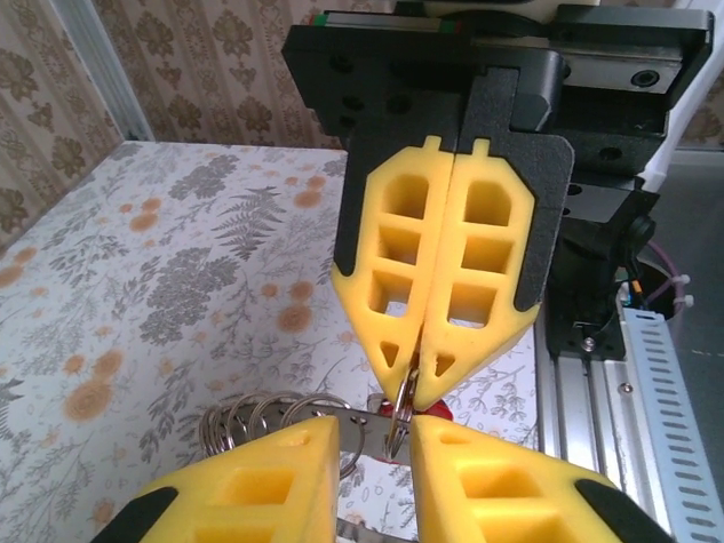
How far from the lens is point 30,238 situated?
0.641 meters

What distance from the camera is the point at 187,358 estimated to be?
472 millimetres

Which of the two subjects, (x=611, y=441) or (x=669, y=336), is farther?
(x=669, y=336)

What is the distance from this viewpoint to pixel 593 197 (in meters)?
0.143

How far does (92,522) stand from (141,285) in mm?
273

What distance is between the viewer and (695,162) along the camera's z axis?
0.633 m

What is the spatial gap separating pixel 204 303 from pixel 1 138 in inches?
16.74

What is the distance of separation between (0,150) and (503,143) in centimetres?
79.0

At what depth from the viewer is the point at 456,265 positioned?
0.105m

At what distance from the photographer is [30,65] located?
2.218 ft

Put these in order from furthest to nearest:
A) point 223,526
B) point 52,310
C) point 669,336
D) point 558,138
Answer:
1. point 52,310
2. point 669,336
3. point 558,138
4. point 223,526

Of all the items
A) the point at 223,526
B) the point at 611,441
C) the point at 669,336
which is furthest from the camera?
the point at 669,336

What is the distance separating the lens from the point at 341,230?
4.47 inches

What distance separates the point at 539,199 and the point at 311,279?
0.449 metres

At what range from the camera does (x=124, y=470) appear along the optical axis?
1.293 ft

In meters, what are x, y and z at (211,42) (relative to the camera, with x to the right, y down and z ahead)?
(-0.246, -0.372, 0.722)

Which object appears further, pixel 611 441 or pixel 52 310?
pixel 52 310

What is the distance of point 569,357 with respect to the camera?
1.426ft

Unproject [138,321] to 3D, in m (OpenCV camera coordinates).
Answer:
(-0.258, 0.058, 0.514)

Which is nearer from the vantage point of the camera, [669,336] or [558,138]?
[558,138]

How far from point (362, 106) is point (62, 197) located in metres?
0.794

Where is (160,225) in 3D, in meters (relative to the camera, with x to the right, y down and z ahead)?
(-0.287, -0.065, 0.635)
